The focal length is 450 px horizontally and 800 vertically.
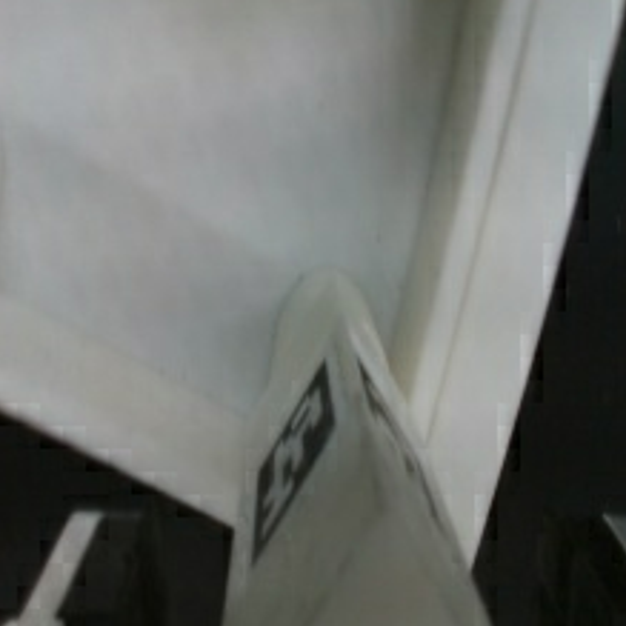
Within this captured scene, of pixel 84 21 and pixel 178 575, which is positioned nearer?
pixel 84 21

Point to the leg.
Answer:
[333, 450]

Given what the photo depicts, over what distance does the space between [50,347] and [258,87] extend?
72 millimetres

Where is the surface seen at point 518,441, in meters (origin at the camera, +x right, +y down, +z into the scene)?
(0.071, 0.025, 0.155)

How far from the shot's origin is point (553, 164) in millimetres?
112

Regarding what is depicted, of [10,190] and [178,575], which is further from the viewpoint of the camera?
[178,575]

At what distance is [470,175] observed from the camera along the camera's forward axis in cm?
11.2

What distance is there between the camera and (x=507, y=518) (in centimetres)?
15.9

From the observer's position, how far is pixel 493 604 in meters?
0.165

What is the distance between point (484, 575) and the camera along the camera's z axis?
163mm

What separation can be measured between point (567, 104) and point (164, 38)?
10.7 centimetres

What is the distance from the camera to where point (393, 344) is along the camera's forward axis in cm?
14.2

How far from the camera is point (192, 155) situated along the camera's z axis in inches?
5.27

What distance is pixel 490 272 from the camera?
11.6cm

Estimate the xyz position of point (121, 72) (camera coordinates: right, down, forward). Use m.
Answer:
(-0.054, -0.038, 0.129)

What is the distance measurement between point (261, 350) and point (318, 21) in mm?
59

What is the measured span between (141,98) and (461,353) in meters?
0.098
